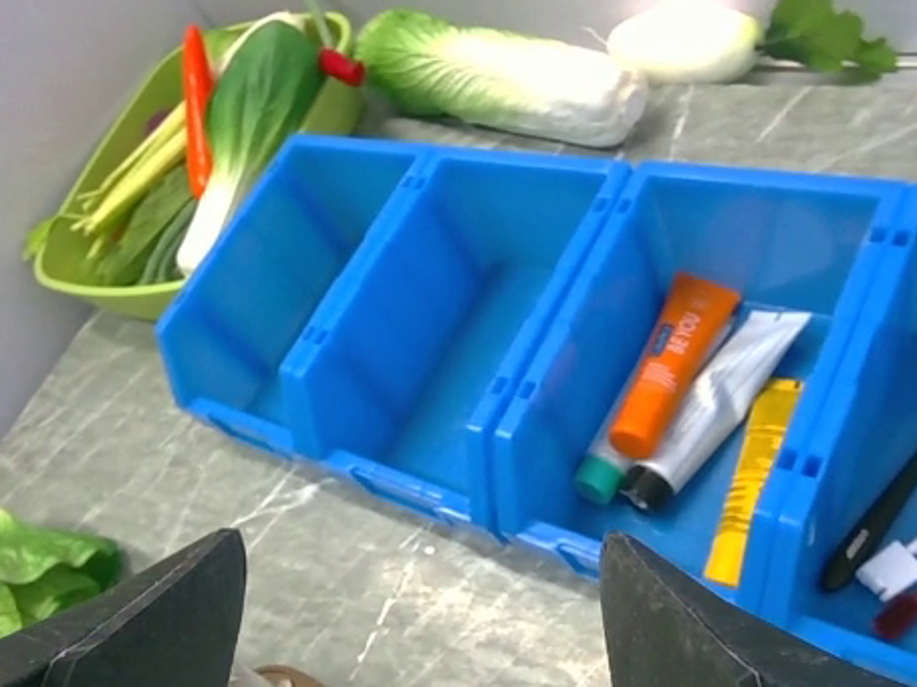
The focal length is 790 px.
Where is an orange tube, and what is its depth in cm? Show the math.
Pixel: (698, 307)
Opposite edges: (643, 357), (693, 378)
Apparent span = sqrt((693 - 643)**2 + (378 - 357)**2) = 54 px
Real span ~ 3.3 cm
Distance = focal length * real span / apparent span = 790 * 3.3 / 54 = 48.3 cm
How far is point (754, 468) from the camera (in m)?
0.460
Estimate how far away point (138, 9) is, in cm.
85.3
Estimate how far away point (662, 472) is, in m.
0.472
